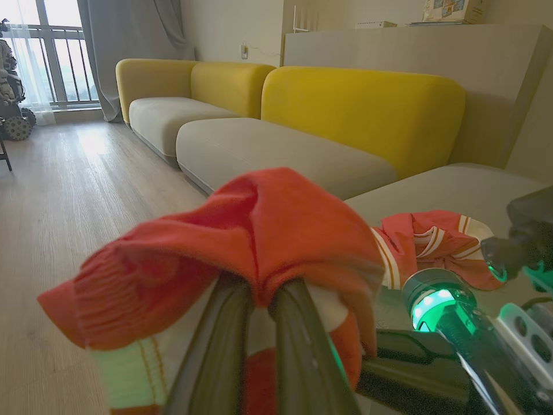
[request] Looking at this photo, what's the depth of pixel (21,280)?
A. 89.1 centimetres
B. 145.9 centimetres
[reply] A
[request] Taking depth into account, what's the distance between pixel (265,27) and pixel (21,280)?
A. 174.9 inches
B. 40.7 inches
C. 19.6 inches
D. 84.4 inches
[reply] D
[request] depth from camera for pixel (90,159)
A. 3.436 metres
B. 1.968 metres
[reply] B
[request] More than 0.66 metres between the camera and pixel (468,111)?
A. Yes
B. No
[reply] A
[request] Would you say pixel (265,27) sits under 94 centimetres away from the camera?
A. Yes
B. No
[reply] B
